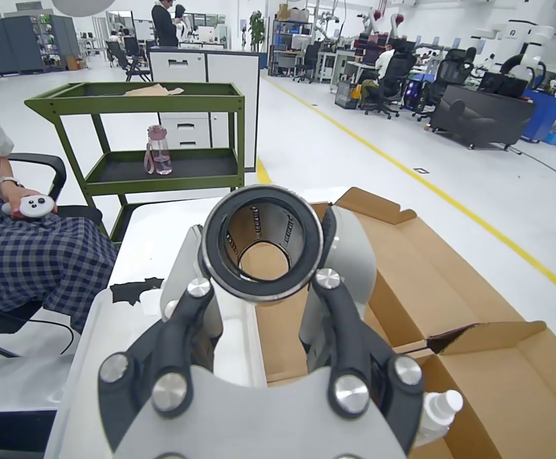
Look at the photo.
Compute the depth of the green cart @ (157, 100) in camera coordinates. 79.1 cm
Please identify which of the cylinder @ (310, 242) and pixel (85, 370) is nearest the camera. The cylinder @ (310, 242)
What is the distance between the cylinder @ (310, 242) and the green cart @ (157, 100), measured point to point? 92.0 cm
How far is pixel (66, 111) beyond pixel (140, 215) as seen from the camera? 16.7 cm
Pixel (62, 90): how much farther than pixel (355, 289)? 75.5 cm
